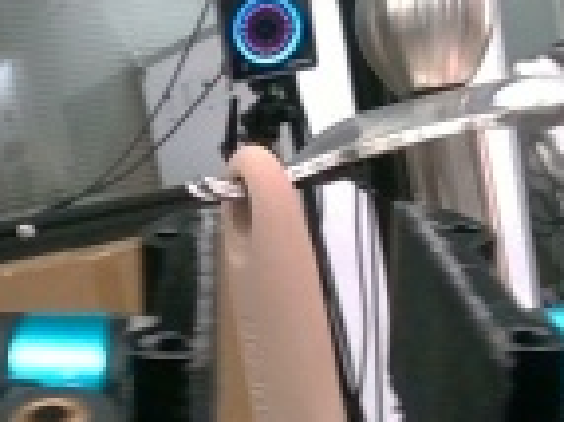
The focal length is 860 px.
The surface at (538,151) lies at roughly 2.675 meters from the camera.
The surface at (92,289) appears at a camera distance of 1.896 meters.
In this image, the depth of the surface at (526,404) is roughly 0.076 meters.
Between the surface at (92,289) and the surface at (1,297), the distance is 0.199 meters.
The camera is separated from the surface at (88,349) by 0.081 meters.
Taking depth into account, the surface at (447,191) and the surface at (526,404) are 0.123 meters apart.
From where the picture was taken, the surface at (1,297) is about 1.814 meters away.
